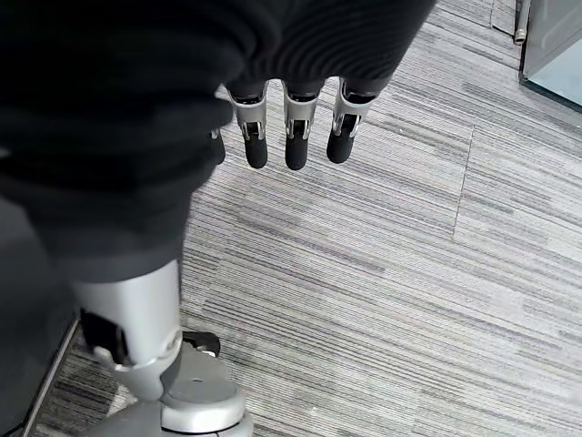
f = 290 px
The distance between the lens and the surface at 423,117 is 65.0 centimetres.
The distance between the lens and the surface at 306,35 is 7.3 centimetres.
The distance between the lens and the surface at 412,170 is 62.2 centimetres.
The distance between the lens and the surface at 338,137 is 17.2 centimetres.
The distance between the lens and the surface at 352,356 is 53.2 centimetres.
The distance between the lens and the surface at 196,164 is 6.3 centimetres.
